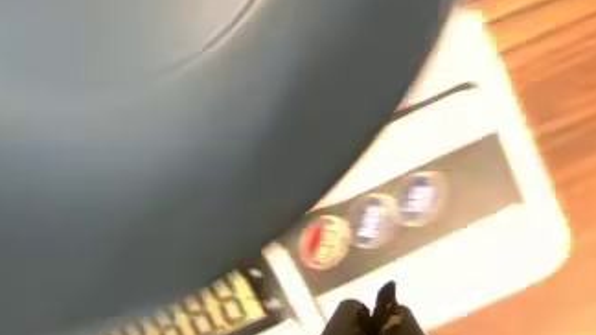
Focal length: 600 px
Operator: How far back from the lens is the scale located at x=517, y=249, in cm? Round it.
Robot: 16 centimetres
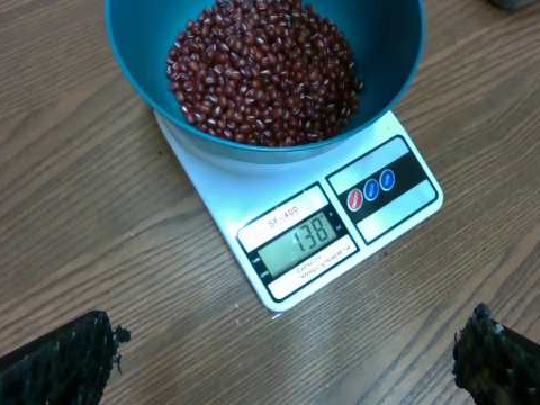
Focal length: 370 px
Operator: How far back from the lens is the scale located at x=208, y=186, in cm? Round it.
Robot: 25 centimetres
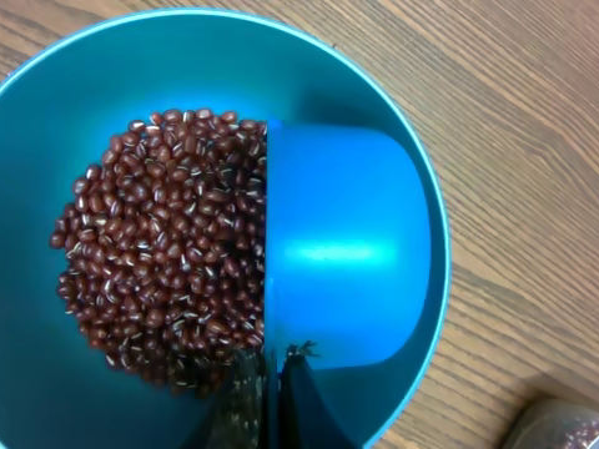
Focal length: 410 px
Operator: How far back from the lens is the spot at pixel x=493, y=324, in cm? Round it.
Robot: 27 centimetres
